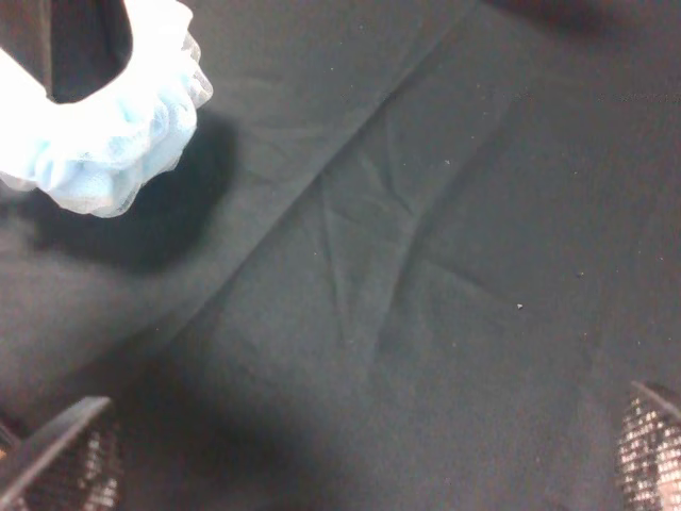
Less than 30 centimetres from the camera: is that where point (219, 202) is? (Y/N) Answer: N.
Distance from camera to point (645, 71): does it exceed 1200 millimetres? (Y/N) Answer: N.
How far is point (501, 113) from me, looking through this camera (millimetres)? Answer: Approx. 466 millimetres.
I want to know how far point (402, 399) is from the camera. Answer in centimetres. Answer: Approx. 36.1 centimetres.
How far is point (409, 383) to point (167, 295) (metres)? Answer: Approx. 0.158 metres.
